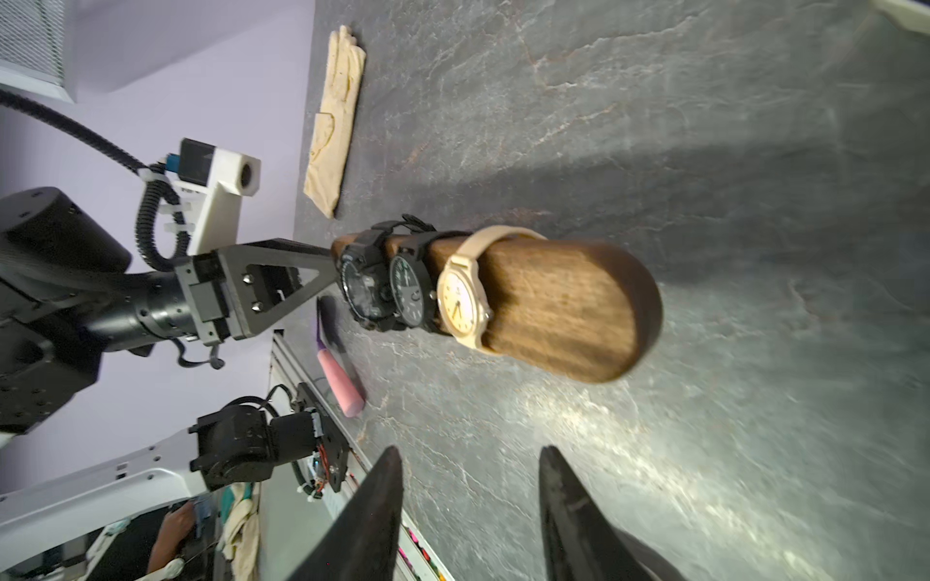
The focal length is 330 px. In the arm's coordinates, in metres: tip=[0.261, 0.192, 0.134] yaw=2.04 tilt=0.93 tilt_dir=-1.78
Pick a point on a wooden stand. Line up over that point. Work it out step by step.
Wooden stand: pixel (564, 312)
Spot straight below the gripper: (632, 390)
Offset right in the image ~ 0.008 m (as if seen from straight overhead; perspective puts the point's pixel left of the landing spot)
Offset up in the image ~ 0.042 m
Image right, in the arm's axes = (cos(yaw), sin(yaw)) = (cos(2.04), sin(2.04)) = (-0.452, 0.892)
Image up, in the arm's axes = (-sin(yaw), cos(yaw)) = (-0.892, -0.452)
Move = offset right * image right + offset up * image up = 0.008 * (-0.452, 0.892) + 0.042 * (-0.892, -0.452) = (-0.041, -0.012) m
Goal = tip + move = (0.261, 0.192) + (-0.041, -0.012) = (0.220, 0.180) m
Distance to move = sqrt((-0.041)**2 + (-0.012)**2) = 0.043 m
Lined up before moving (within 0.02 m)? 0.043 >= 0.02, so no
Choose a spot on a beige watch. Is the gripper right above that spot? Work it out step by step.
Beige watch: pixel (459, 301)
Spot straight below the gripper: (632, 390)
Offset right in the image ~ -0.037 m
Offset up in the image ~ 0.046 m
Image right, in the arm's axes = (cos(yaw), sin(yaw)) = (cos(2.04), sin(2.04)) = (-0.452, 0.892)
Image up, in the arm's axes = (-sin(yaw), cos(yaw)) = (-0.892, -0.452)
Move = offset right * image right + offset up * image up = -0.037 * (-0.452, 0.892) + 0.046 * (-0.892, -0.452) = (-0.024, -0.054) m
Goal = tip + move = (0.261, 0.192) + (-0.024, -0.054) = (0.237, 0.138) m
Distance to move = sqrt((-0.024)**2 + (-0.054)**2) = 0.059 m
Lined up (within 0.02 m)? 0.059 >= 0.02, so no
